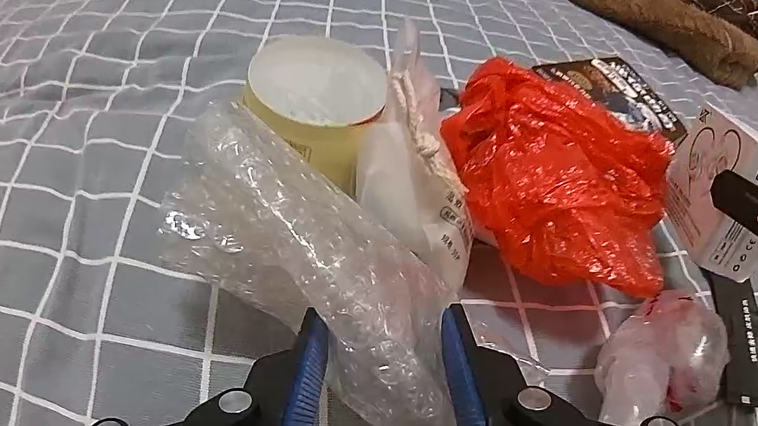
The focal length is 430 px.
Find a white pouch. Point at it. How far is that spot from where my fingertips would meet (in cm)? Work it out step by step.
Where the fingertips would meet: pixel (381, 332), depth ≈ 13.1 cm
White pouch: pixel (407, 184), depth ≈ 16.0 cm
Ahead = object depth - fingertip depth = 16.0 - 13.1 = 2.9 cm
Right of the fingertips ≈ 1.0 cm
Down from the fingertips ≈ -4.8 cm
Total distance = √(ahead² + right² + down²) = √(2.9² + 1.0² + (-4.8)²) = 5.7 cm
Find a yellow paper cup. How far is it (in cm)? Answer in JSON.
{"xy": [317, 92], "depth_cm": 17.8}
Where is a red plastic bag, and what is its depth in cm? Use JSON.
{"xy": [567, 187], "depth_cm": 17.0}
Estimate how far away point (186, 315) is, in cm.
16.6
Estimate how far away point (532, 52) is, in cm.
38.7
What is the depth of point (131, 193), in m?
0.196
